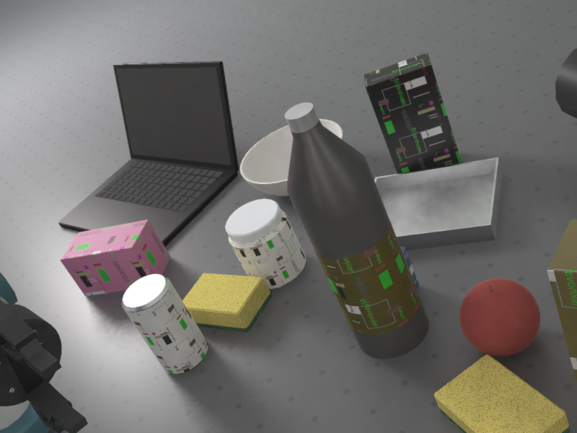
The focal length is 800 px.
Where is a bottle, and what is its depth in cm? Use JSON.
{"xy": [353, 238], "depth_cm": 81.6}
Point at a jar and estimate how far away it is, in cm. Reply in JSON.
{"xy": [265, 242], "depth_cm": 104.7}
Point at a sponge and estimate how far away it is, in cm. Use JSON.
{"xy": [227, 301], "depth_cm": 105.3}
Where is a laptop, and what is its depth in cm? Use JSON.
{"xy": [166, 149], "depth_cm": 150.5}
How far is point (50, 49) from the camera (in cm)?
252.7
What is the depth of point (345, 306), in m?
0.89
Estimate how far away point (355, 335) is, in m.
0.93
